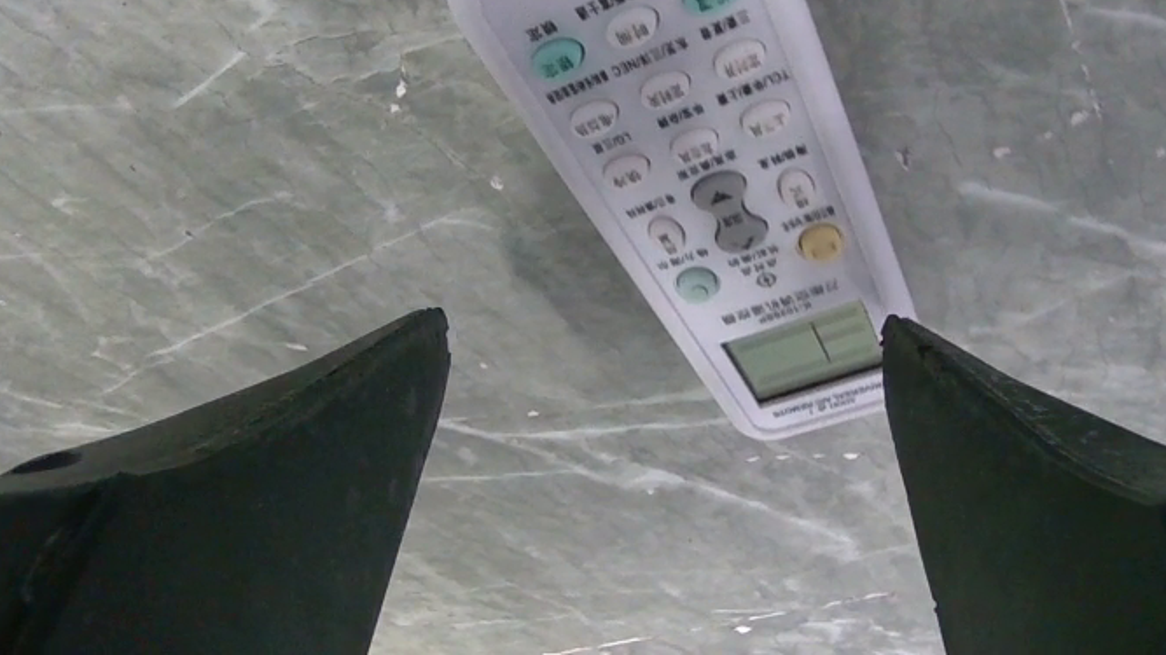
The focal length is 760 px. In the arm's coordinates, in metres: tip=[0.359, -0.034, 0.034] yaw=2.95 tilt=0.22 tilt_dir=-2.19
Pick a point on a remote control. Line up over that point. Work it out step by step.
Remote control: at (630, 4)
Spot straight below the gripper: (660, 314)
Gap right in the image ≈ -0.004 m
Gap up in the image ≈ 0.066 m
Image right, in the arm's axes = (cos(yaw), sin(yaw)) = (cos(2.95), sin(2.95)) = (-0.982, 0.190)
Image up, in the arm's axes = (-sin(yaw), cos(yaw)) = (-0.190, -0.982)
Move = gap right × image right + gap up × image up = -0.004 × (-0.982, 0.190) + 0.066 × (-0.190, -0.982) = (-0.009, -0.066) m
New position = tip + move = (0.359, -0.034) + (-0.009, -0.066) = (0.350, -0.100) m
Length of the move = √((-0.009)² + (-0.066)²) = 0.067 m
Lined up before moving (within 0.02 m)? 0.067 ≥ 0.02, so no
